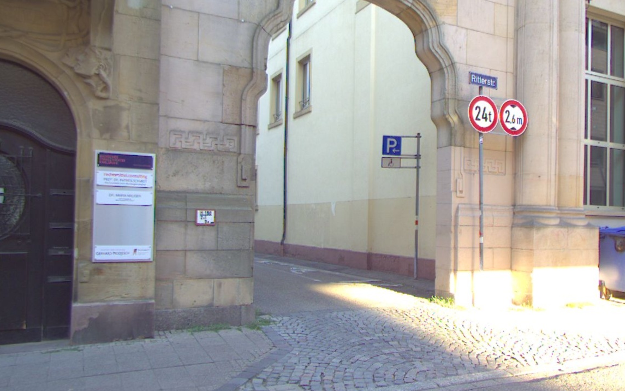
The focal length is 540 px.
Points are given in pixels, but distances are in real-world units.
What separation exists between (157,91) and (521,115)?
5789 millimetres

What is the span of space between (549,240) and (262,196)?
13.9 m

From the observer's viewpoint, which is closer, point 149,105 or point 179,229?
point 149,105

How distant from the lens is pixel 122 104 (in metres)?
6.34

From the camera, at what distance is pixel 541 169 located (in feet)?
29.1

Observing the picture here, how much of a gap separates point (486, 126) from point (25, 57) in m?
6.50

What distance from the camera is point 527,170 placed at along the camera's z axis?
349 inches

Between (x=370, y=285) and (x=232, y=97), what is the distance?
4.68m

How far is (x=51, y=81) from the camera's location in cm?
612

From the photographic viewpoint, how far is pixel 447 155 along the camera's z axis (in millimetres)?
8751

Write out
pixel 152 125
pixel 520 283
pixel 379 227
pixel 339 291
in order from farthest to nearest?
pixel 379 227 → pixel 339 291 → pixel 520 283 → pixel 152 125

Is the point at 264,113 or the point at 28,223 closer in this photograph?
the point at 28,223

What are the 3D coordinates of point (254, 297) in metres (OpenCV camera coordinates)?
(-0.90, 1.54, 8.49)

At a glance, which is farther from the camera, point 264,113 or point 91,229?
point 264,113

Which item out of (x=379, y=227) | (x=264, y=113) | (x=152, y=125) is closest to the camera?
(x=152, y=125)

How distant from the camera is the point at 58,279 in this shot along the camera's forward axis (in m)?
6.25

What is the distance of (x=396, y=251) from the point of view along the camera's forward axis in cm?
1234

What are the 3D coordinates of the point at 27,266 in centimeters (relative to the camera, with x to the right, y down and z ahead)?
(-315, 76, 619)

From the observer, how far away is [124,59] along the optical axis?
6329 mm

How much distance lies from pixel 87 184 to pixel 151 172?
0.70 m

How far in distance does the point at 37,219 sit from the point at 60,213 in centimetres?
24

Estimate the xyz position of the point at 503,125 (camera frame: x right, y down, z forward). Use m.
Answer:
(3.18, -1.11, 8.75)

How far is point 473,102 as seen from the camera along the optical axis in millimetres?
8592
